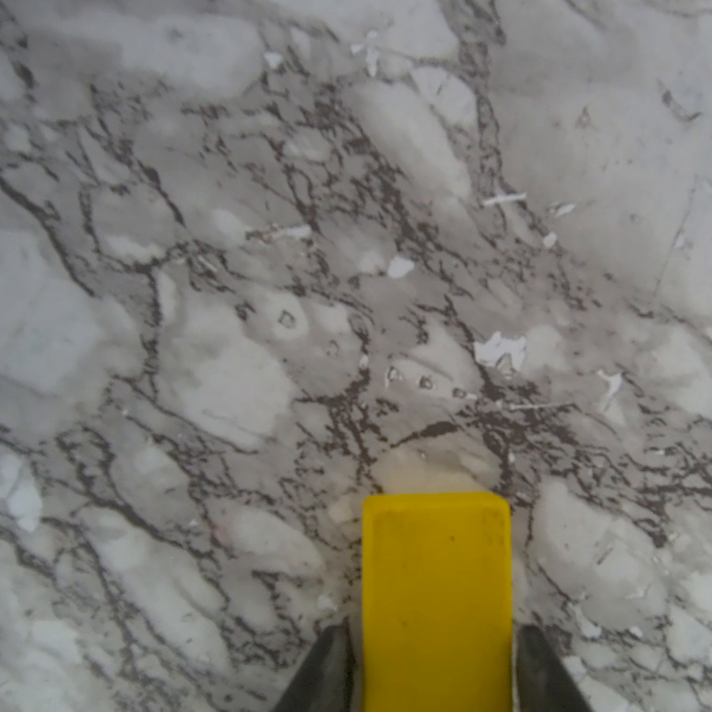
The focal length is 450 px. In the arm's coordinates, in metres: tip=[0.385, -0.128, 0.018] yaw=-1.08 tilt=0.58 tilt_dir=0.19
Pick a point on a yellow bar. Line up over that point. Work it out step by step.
Yellow bar: pixel (437, 540)
Where the gripper would land: (424, 643)
Error right in the image ~ 0.001 m
Error up in the image ~ 0.022 m
Image right, in the arm's axes = (cos(yaw), sin(yaw)) = (cos(-1.08), sin(-1.08)) = (0.471, -0.882)
Image up, in the arm's axes = (-sin(yaw), cos(yaw)) = (0.882, 0.471)
Move = error right * image right + error up * image up = 0.001 * (0.471, -0.882) + 0.022 * (0.882, 0.471) = (0.020, 0.009) m
New position = tip + move = (0.385, -0.128) + (0.020, 0.009) = (0.405, -0.119) m
Distance to move = sqrt(0.020**2 + 0.009**2) = 0.022 m
Lined up before moving (within 0.02 m)? 0.022 >= 0.02, so no
